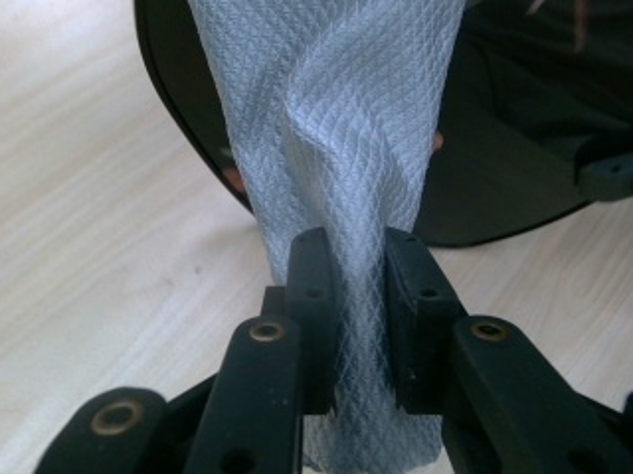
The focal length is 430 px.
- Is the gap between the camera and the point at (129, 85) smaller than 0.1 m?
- no
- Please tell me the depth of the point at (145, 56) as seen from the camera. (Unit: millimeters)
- The point at (145, 56) sits 130 mm from the camera.
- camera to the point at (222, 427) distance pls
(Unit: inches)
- The distance between the lens and the point at (222, 427) is 2.0 in.
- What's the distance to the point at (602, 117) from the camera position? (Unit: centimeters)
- From the lens, the point at (602, 117) is about 15.6 cm away.
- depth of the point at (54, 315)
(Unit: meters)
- The distance between the lens and the point at (54, 315) is 0.199 m.
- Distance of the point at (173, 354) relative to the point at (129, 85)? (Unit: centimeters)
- The distance separating the point at (129, 85) and the point at (173, 354) is roughly 15.4 cm.
